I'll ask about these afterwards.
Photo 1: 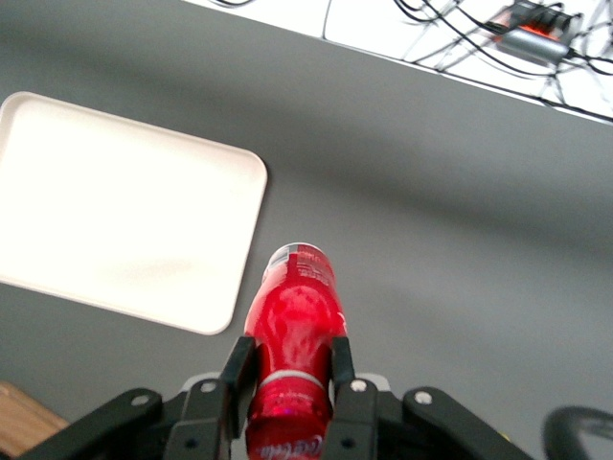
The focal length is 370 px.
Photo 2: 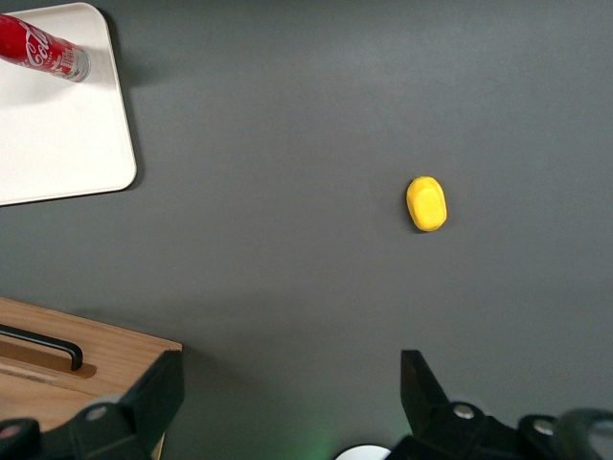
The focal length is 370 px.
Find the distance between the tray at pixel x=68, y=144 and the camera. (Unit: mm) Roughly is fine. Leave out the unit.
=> 564
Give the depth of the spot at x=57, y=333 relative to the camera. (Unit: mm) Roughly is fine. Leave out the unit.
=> 560
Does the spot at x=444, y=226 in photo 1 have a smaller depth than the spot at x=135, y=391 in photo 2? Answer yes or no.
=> No
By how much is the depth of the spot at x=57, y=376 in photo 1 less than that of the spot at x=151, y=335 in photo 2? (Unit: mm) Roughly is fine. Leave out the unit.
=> 82
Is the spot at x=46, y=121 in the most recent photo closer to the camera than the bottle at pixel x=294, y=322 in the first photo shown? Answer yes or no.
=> No
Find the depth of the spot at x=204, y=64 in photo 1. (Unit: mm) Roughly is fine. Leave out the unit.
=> 523
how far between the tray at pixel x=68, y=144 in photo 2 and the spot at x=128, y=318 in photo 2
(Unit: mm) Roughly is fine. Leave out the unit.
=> 293
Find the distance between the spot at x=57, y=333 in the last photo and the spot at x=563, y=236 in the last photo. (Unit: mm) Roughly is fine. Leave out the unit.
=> 794
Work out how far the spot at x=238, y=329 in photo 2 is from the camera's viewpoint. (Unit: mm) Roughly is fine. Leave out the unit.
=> 611
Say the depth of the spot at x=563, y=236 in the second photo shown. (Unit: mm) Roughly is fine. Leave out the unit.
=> 568
